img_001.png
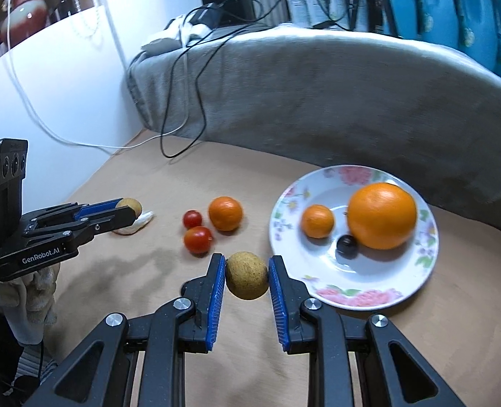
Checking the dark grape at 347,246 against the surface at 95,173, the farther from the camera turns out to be the surface at 95,173.
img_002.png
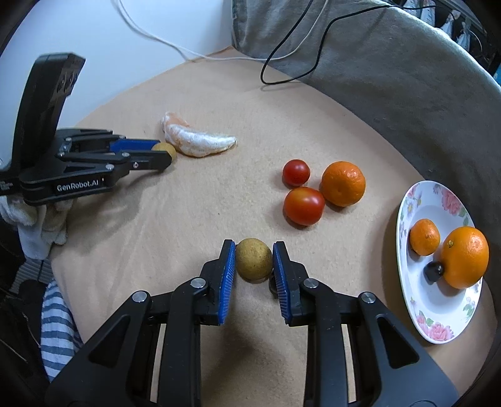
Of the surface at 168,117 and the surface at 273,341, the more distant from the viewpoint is the surface at 168,117.
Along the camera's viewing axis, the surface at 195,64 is 12.9 inches out.
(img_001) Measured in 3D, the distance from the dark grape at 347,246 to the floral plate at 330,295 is 2.2 inches.
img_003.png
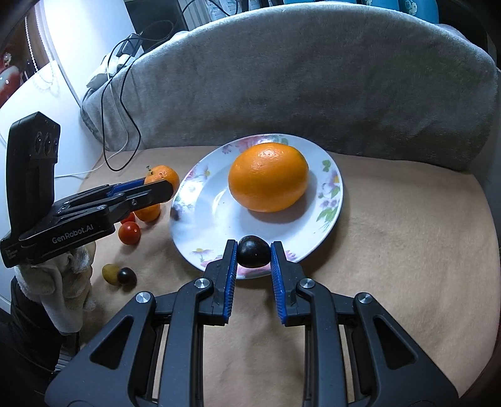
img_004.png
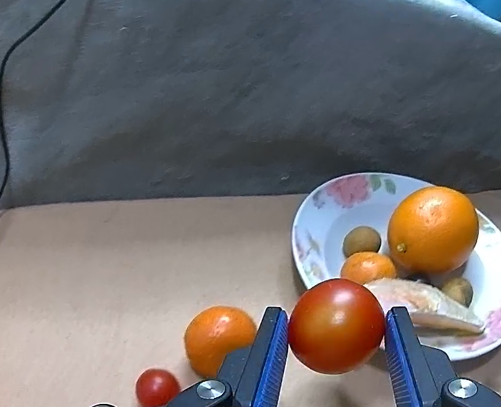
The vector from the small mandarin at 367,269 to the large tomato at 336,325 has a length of 5.0 inches.
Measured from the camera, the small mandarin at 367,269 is 8.9 inches away.
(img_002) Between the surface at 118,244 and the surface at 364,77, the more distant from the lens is the surface at 364,77.
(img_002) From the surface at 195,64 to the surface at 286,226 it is 15.0 inches.
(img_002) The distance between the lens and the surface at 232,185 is 7.0 inches.
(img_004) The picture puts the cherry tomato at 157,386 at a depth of 6.6 inches.
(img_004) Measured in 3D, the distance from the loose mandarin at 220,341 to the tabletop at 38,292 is 5.4 inches.
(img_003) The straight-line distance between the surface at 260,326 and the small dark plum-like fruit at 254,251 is 2.9 inches.
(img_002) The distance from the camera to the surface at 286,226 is 6.3 inches.
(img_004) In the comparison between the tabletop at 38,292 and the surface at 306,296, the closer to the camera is the surface at 306,296.
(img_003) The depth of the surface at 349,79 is 6.0 inches.
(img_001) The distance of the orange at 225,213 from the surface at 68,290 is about 10.3 inches.
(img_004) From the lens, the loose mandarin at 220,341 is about 7.1 inches away.
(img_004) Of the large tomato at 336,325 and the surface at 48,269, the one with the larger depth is the surface at 48,269.
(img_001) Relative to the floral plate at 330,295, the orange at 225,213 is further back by 3.2 inches.
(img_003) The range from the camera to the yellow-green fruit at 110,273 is 6.8 inches.
